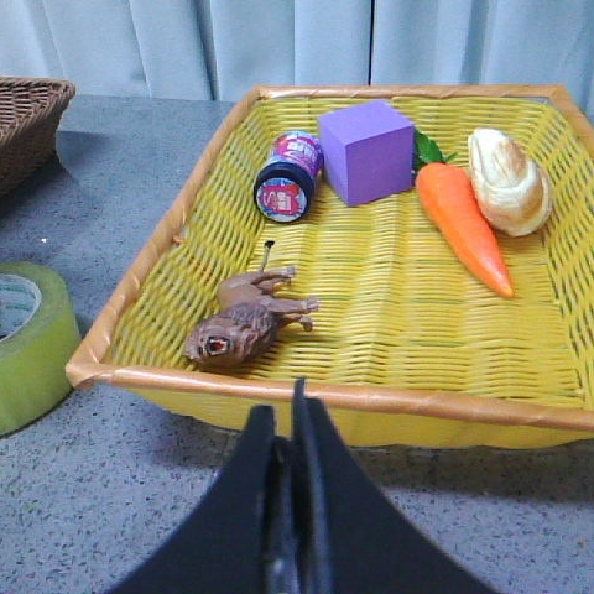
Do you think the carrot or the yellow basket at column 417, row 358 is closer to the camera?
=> yellow basket
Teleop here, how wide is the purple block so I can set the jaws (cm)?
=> 8
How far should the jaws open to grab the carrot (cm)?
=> 3
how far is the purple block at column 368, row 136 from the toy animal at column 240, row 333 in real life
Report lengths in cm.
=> 22
